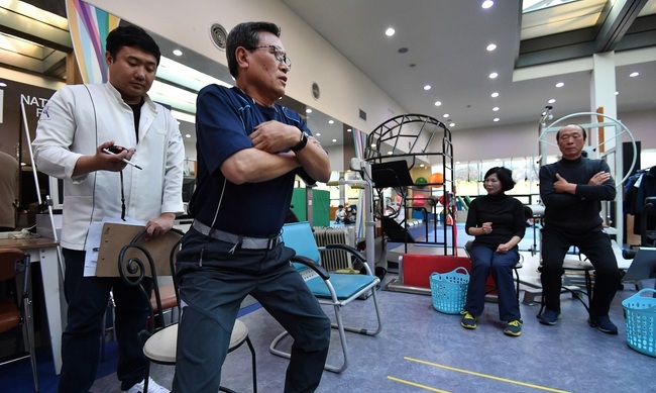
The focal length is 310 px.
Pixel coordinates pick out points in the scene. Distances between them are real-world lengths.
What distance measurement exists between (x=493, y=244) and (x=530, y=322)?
65 cm

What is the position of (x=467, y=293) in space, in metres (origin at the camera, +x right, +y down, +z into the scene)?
(1.13, 0.79, 2.48)

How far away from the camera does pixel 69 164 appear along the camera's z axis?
3.50ft

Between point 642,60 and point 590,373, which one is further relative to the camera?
point 642,60

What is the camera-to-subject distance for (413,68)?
282 inches

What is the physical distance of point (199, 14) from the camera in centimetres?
331

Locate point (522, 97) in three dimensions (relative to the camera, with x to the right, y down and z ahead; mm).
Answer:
(5875, -2991, 9266)

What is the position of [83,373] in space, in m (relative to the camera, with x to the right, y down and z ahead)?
(-0.94, 0.68, 1.18)

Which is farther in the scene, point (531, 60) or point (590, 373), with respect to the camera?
point (531, 60)

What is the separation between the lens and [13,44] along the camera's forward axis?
86.3 inches

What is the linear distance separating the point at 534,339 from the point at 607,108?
6304 mm

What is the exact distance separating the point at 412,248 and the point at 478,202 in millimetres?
1745

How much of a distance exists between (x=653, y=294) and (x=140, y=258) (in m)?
3.31

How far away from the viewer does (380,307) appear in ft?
9.26

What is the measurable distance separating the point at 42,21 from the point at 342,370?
10.4 feet

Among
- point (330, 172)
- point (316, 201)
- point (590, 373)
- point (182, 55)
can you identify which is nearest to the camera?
point (330, 172)

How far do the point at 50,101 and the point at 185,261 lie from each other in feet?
2.88

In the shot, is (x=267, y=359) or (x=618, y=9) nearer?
(x=267, y=359)

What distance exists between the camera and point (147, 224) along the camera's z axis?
4.16 feet

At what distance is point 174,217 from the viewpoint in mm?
1396

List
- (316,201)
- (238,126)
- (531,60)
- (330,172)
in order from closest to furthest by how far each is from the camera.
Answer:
(238,126), (330,172), (316,201), (531,60)

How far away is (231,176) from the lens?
31.1 inches

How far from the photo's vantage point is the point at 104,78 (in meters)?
2.40
